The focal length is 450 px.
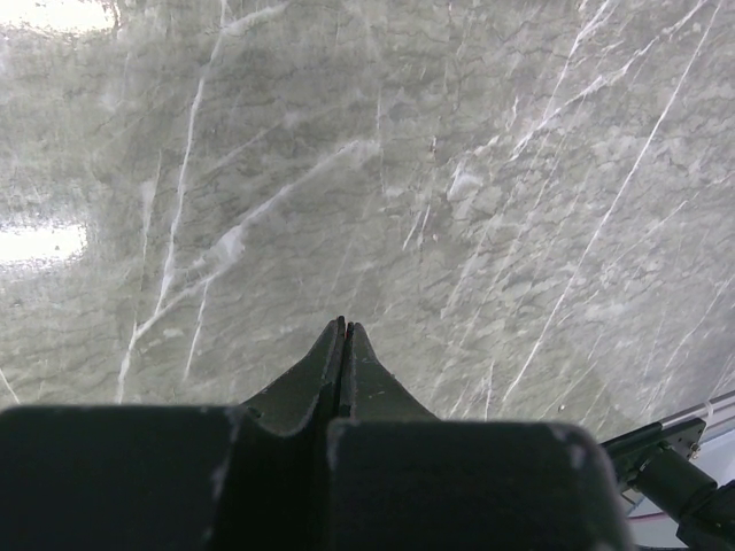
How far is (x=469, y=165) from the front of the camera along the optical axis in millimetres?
265

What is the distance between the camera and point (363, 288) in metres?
0.268

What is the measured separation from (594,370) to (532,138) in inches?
9.64

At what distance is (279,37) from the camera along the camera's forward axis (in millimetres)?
196

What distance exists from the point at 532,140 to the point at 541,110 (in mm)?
18

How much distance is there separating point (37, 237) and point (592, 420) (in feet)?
1.572

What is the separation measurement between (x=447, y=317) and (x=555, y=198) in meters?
0.110

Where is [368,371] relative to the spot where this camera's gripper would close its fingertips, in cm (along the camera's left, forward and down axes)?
(-0.6, -5.0, 0.3)

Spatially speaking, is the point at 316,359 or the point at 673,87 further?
the point at 673,87

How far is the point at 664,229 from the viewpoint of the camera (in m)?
0.374

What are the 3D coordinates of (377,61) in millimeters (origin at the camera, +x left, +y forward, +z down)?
(-6, 219, -106)

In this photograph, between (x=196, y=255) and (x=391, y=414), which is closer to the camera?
(x=391, y=414)

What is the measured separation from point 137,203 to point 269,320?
90 millimetres

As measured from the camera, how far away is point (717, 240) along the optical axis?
0.416 meters

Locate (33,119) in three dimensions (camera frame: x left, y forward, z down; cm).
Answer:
(12.8, 17.2, -6.1)

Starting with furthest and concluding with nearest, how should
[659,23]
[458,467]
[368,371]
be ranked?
[659,23] > [368,371] > [458,467]

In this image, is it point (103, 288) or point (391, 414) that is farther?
point (103, 288)

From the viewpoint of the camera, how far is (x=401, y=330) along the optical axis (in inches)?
11.55

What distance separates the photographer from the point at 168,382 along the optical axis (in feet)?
0.783

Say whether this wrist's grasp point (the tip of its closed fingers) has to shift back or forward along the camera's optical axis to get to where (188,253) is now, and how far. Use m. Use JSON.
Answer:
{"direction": "forward", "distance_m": 0.067}

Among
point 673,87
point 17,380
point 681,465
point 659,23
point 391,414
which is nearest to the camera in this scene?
point 391,414

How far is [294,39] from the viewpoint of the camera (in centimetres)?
19.9

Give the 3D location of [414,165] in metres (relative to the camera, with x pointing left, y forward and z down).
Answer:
(-0.027, 0.250, -0.063)

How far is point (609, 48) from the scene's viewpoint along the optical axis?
0.275 m

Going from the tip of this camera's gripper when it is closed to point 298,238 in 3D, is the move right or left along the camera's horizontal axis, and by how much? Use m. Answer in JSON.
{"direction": "left", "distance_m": 0.030}

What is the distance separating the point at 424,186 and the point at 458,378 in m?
0.154

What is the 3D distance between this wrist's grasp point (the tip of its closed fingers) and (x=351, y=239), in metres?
0.110
